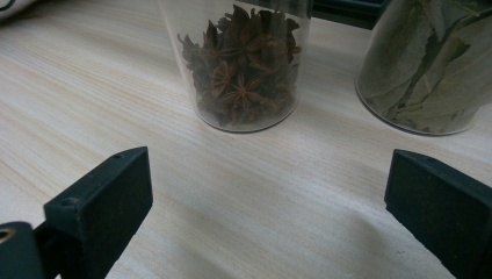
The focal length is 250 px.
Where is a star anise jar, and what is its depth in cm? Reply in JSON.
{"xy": [247, 63], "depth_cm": 10.4}
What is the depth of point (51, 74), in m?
0.178
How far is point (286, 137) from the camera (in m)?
0.133
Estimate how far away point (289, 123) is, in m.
0.138
